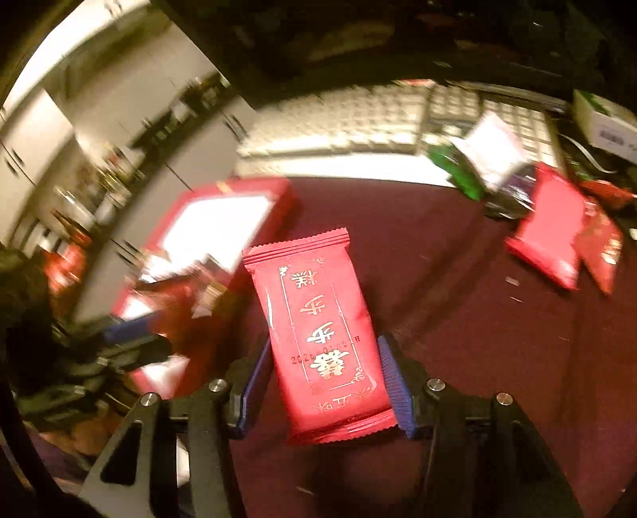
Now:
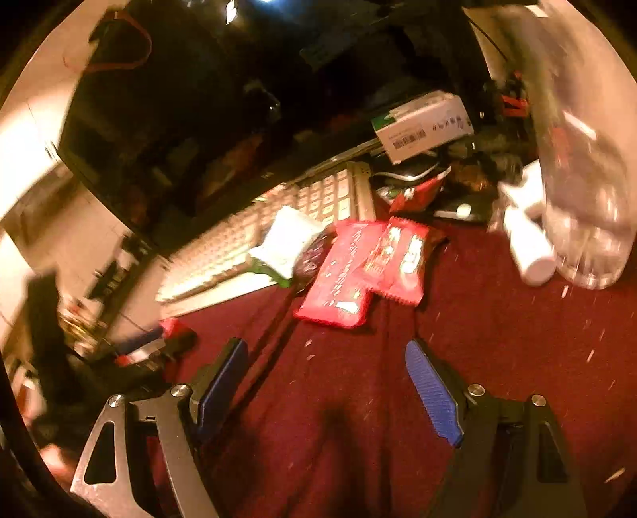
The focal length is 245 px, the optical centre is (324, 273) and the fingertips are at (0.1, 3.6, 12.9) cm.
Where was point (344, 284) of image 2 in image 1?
[562, 240]
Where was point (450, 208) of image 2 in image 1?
[625, 223]
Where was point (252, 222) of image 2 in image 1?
[416, 103]
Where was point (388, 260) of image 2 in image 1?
[596, 241]
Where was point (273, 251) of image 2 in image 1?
[481, 154]
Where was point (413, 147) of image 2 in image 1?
[610, 145]
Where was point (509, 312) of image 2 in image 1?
out of view
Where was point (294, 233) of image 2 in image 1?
[502, 148]
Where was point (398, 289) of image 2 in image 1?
[599, 272]
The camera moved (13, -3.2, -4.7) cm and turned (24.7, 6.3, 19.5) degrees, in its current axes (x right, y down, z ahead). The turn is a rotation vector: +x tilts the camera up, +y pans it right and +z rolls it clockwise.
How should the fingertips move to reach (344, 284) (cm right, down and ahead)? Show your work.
In image 1: (562, 240)
Lens distortion: too large to triangulate
Estimated depth: about 18.4 cm
Right of the camera = (x - centre x) * depth / focal length = (344 - 324) * 18.4 / 245 = 1.5 cm
Down from the camera = (y - centre y) * depth / focal length = (284 - 273) * 18.4 / 245 = 0.8 cm
Offset = (right, down, depth) - fingertips = (1.5, 0.8, 18.4) - (0.1, 3.6, 12.9) = (1.4, -2.8, 5.5) cm
Would the fingertips close on that exact spot? no
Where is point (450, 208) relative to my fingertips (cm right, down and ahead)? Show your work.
In image 1: (625, 223)
Lens distortion: too large to triangulate
Estimated depth: about 17.9 cm
Right of the camera: about 10.4 cm
Down from the camera: about -5.4 cm
Offset = (right, down, depth) - fingertips = (10.4, -5.4, 17.9) - (0.1, 3.6, 12.9) = (10.3, -9.0, 5.0) cm
Would the fingertips close on that exact spot? no
